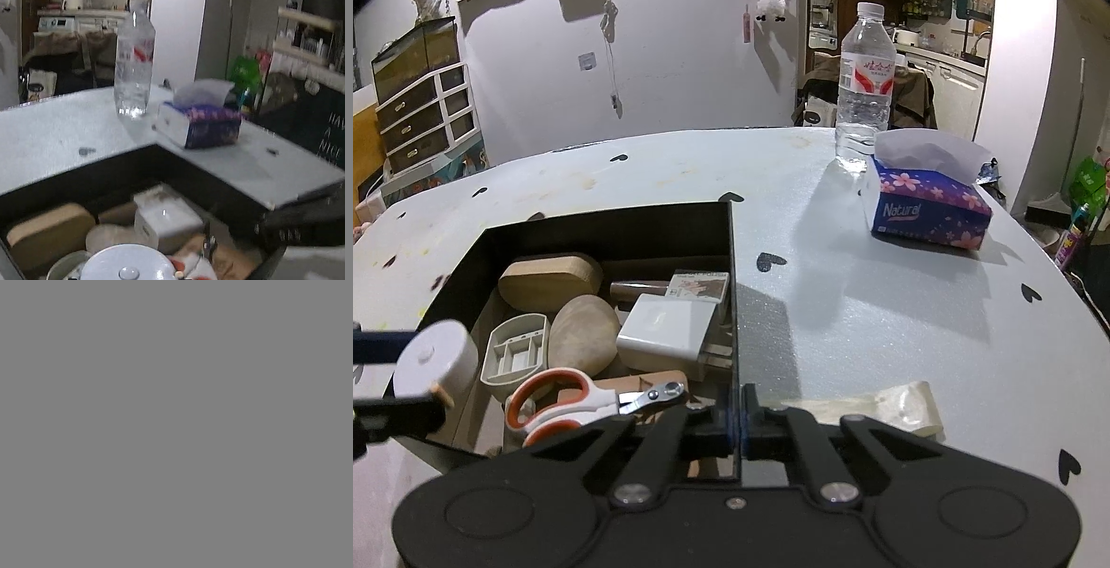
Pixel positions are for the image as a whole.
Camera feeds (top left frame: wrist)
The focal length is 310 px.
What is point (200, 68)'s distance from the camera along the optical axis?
1.865 meters

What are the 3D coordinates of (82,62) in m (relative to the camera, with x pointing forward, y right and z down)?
(1.196, -0.349, -0.325)

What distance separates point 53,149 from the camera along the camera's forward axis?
432 millimetres

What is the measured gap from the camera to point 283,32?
1581 mm

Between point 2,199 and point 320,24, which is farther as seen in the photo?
point 320,24

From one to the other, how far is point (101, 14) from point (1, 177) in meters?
2.200

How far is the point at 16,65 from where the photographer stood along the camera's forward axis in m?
1.078

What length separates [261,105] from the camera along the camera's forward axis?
1740 mm

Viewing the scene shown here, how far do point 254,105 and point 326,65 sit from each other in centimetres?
51.4

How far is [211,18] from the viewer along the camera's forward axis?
1.758 metres

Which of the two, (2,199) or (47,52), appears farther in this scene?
(47,52)

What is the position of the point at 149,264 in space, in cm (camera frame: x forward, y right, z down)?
(14.0, -1.1, 6.0)

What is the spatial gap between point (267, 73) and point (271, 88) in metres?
0.089

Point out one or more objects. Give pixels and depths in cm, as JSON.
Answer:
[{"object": "black box", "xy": [65, 182], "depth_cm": 26.1}]

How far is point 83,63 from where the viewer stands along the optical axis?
3.930ft

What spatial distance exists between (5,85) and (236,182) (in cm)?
101.0

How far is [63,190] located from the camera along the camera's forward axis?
0.857 feet

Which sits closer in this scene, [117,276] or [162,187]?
[117,276]
